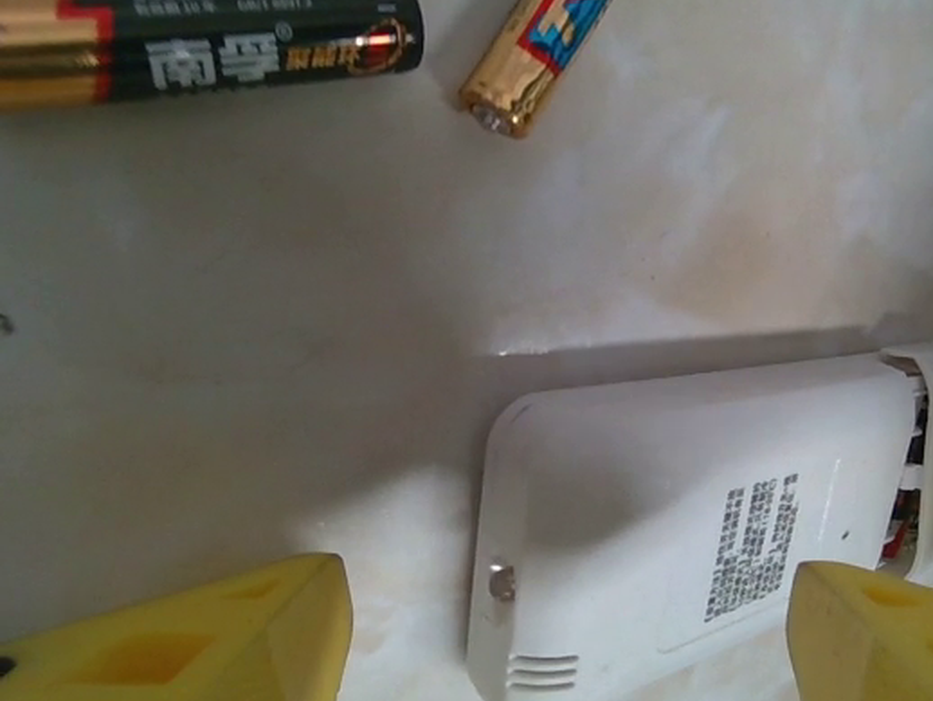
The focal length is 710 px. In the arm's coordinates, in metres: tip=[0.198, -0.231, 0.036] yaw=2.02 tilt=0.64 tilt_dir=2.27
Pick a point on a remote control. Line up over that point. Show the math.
Remote control: pixel (685, 509)
Spot straight below the gripper: (530, 557)
Offset right in the image ≈ 0.026 m
Offset up in the image ≈ 0.002 m
Image right, in the arm's axes = (cos(yaw), sin(yaw)) = (cos(2.02), sin(2.02)) = (-0.434, 0.901)
Image up, in the arm's axes = (-sin(yaw), cos(yaw)) = (-0.901, -0.434)
Move = offset right × image right + offset up × image up = 0.026 × (-0.434, 0.901) + 0.002 × (-0.901, -0.434) = (-0.013, 0.023) m
Target = tip + move = (0.198, -0.231) + (-0.013, 0.023) = (0.185, -0.208) m
Length of the move = √((-0.013)² + 0.023²) = 0.026 m
Lined up already (within 0.02 m)? 0.026 ≥ 0.02, so no
